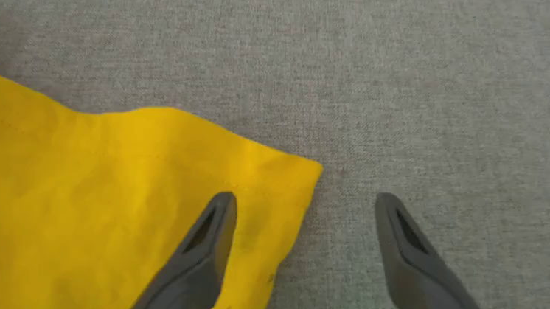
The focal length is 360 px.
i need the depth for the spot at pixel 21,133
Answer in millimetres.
133
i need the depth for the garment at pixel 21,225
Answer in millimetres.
120
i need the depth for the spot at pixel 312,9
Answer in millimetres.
179
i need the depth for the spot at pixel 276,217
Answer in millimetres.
130
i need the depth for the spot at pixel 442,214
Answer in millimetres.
135
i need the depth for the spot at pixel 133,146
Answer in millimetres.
131
